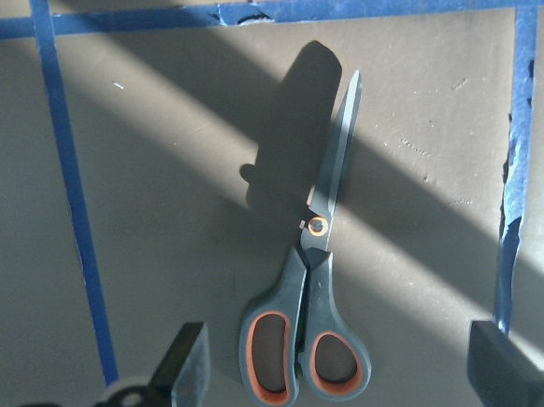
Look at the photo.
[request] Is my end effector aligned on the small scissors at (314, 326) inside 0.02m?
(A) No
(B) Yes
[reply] A
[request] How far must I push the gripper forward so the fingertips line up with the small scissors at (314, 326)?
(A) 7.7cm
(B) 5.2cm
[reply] A
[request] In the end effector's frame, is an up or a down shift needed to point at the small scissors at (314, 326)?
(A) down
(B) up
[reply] A
